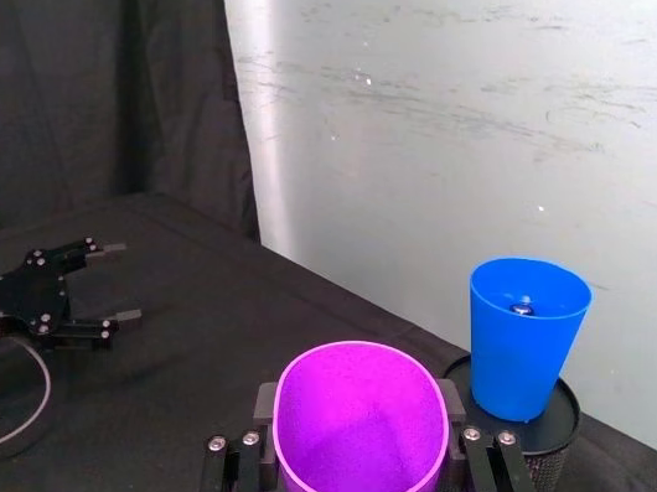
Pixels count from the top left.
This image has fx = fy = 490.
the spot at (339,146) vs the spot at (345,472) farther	The spot at (339,146).
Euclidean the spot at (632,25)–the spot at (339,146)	49.9 cm.
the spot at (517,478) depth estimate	12.7 cm.
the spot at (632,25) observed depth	53.8 cm.
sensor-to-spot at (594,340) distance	70.3 cm.
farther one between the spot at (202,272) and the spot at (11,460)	The spot at (202,272).
